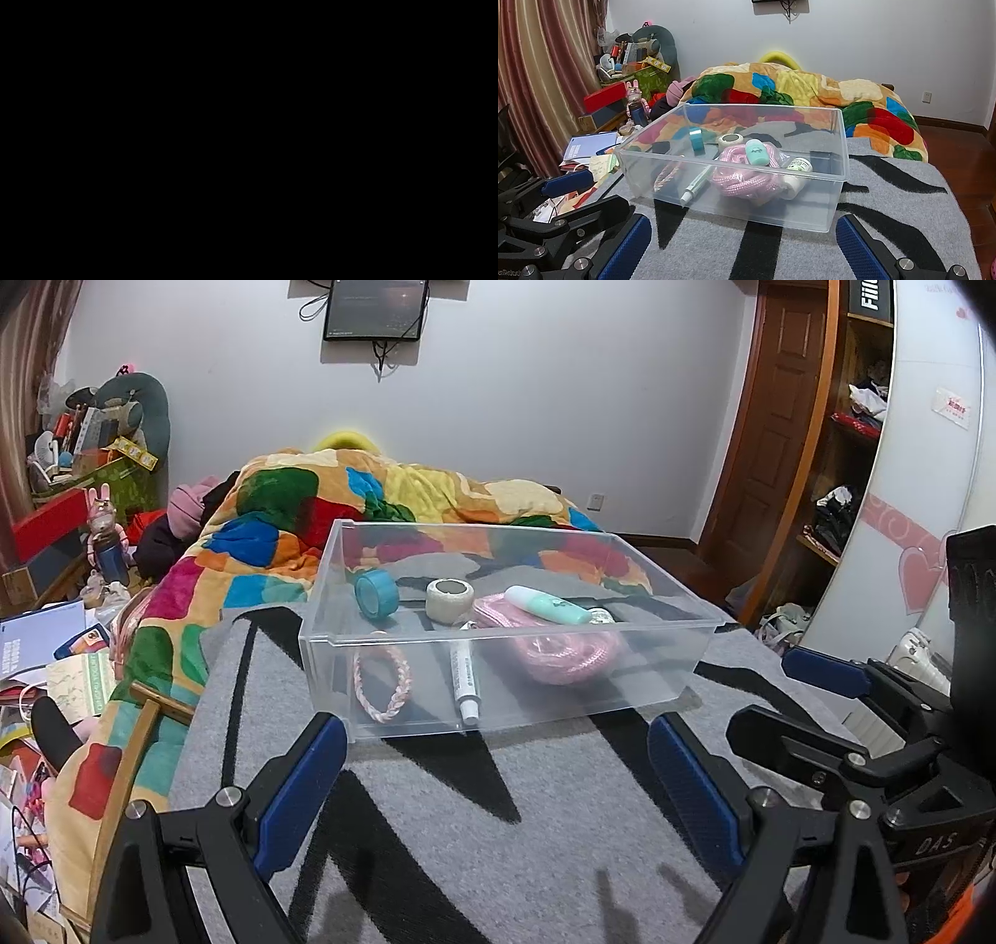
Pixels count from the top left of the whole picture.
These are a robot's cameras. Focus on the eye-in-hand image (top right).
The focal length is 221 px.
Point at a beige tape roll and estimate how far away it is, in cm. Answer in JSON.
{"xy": [729, 140], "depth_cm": 33.4}
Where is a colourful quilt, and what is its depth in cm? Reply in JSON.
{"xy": [818, 85], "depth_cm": 79.0}
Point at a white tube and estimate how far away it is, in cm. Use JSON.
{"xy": [695, 184], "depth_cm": 22.0}
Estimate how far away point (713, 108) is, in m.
0.343
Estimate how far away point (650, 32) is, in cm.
161.4
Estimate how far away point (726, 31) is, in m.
1.570
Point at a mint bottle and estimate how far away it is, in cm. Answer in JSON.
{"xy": [758, 152], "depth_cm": 24.6}
